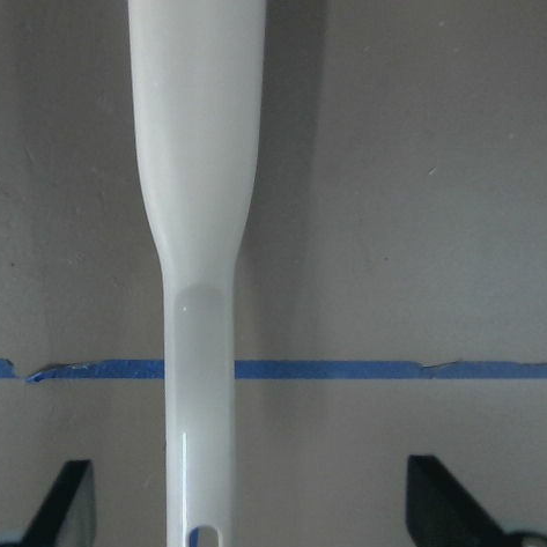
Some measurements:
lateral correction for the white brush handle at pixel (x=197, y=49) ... Left.
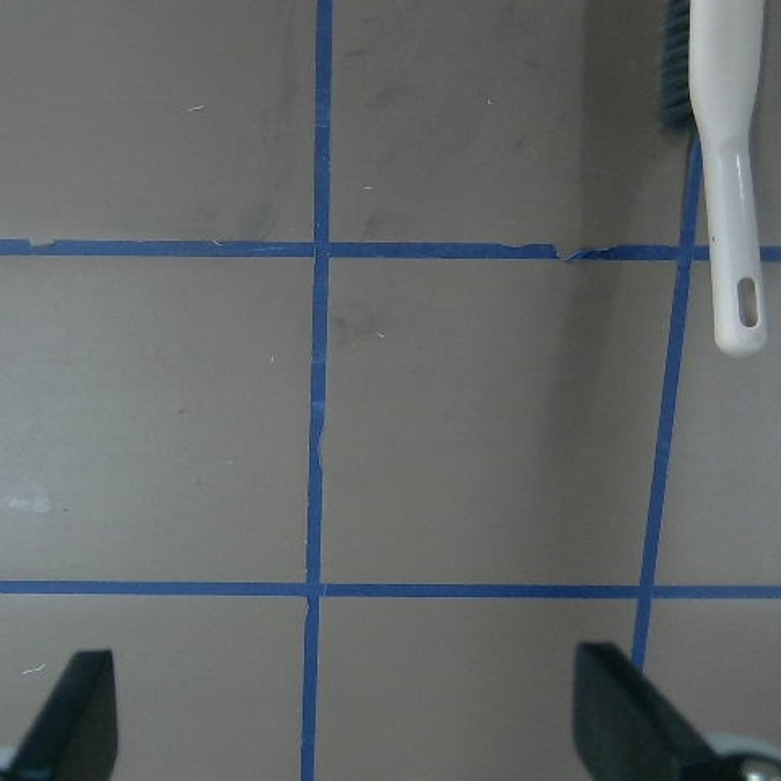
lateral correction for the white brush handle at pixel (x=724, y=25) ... Right.
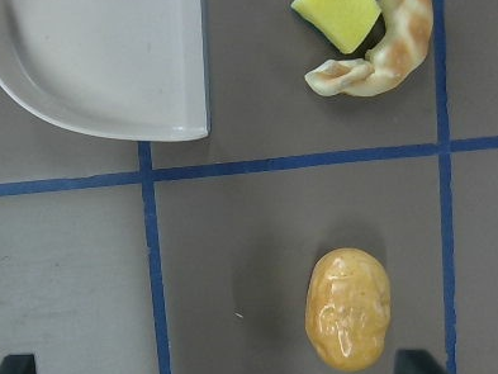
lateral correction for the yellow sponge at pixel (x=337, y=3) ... Right.
